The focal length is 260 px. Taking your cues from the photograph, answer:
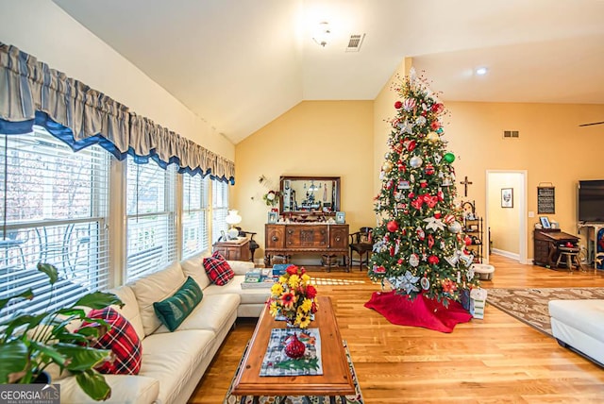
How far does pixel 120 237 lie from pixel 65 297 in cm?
64

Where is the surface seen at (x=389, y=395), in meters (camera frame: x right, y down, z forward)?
(0.66, 1.46, 1.98)

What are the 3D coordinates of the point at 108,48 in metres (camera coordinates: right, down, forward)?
(-1.54, -1.22, 2.10)

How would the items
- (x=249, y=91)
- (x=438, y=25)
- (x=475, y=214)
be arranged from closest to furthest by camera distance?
(x=438, y=25) < (x=249, y=91) < (x=475, y=214)

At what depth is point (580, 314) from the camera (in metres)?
2.44

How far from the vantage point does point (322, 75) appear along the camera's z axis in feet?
15.6

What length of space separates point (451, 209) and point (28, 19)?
13.0 feet

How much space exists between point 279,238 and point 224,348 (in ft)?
9.58

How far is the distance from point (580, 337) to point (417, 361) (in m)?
1.53

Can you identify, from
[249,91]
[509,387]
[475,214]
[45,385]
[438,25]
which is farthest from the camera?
[475,214]

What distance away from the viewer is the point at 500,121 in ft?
19.1

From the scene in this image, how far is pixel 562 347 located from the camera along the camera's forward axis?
2619 mm

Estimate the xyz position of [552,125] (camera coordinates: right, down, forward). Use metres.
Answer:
(5.58, -1.71, 5.87)

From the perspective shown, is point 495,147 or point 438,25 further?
point 495,147

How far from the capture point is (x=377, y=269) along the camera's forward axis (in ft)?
11.1

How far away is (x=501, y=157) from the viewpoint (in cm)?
585

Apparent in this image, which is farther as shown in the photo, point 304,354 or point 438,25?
point 438,25

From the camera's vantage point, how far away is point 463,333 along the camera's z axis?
2896 mm

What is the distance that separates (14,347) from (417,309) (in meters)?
3.44

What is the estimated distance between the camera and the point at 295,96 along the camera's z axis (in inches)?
217

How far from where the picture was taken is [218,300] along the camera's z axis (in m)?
2.72

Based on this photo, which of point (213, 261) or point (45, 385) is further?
point (213, 261)

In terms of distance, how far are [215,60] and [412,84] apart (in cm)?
246
